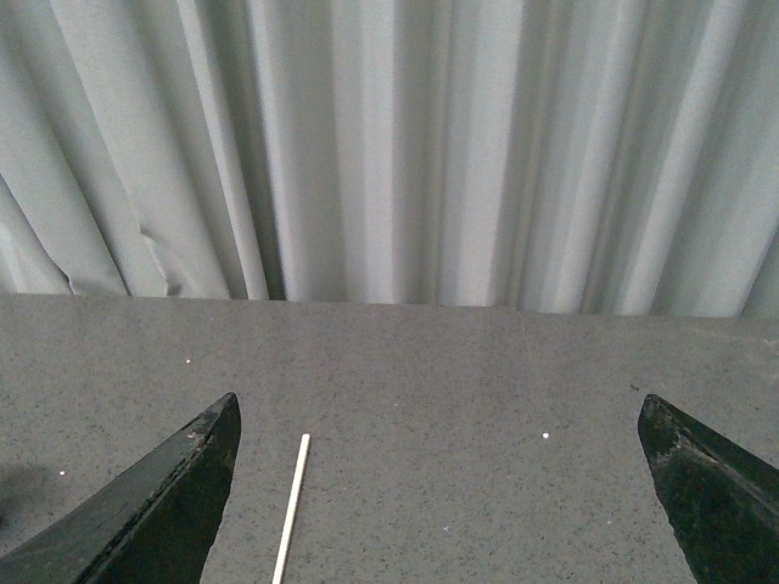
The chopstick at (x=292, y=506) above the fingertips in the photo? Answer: no
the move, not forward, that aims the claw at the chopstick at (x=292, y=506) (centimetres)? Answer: 9.0 cm to the left, 28.3 cm down
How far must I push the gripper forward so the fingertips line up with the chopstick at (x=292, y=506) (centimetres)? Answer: ~18.5 cm
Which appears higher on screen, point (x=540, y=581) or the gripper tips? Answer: the gripper tips
